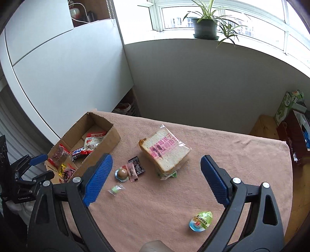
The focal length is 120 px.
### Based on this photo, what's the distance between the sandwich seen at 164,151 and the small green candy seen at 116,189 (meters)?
roughly 0.15 m

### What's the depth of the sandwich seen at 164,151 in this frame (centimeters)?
roughly 27 cm

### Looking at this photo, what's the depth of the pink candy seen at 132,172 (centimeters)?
roughly 27 cm

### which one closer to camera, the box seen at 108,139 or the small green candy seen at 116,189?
the small green candy

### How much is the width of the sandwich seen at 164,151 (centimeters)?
roughly 8 cm

